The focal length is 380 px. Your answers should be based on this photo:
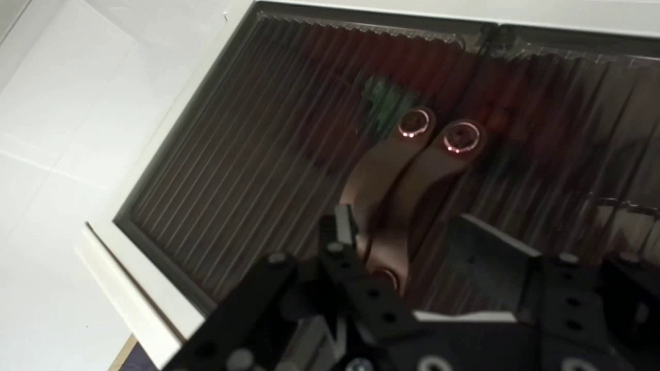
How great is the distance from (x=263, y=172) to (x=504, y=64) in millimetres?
145

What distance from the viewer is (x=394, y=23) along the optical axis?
0.728 feet

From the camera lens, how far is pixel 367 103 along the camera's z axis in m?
0.214

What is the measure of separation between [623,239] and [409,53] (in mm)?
135

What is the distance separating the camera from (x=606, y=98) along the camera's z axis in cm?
15.4

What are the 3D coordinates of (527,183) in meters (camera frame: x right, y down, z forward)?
(0.081, -0.001, 0.158)

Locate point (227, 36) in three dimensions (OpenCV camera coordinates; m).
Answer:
(-0.085, -0.122, 0.307)

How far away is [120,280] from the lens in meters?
0.251

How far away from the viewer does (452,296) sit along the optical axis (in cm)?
15.5

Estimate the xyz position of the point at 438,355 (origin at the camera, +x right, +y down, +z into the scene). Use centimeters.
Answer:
(2.1, 3.3, 7.5)

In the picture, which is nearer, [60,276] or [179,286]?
[179,286]

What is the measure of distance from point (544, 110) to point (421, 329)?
0.417 ft

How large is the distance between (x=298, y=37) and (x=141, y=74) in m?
0.853

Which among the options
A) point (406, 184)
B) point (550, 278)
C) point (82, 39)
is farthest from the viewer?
point (82, 39)

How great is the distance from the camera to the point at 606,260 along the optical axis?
0.395ft

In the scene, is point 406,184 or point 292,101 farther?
point 292,101

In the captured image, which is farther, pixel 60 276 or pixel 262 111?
pixel 60 276

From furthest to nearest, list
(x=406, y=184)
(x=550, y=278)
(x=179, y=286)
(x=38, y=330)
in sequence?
(x=38, y=330) → (x=179, y=286) → (x=406, y=184) → (x=550, y=278)

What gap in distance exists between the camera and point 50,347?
0.744 m

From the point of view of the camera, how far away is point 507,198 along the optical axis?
15.9cm

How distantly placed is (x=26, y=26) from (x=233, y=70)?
1.991 meters

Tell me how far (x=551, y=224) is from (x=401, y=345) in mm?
103

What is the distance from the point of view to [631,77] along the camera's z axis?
15.2cm
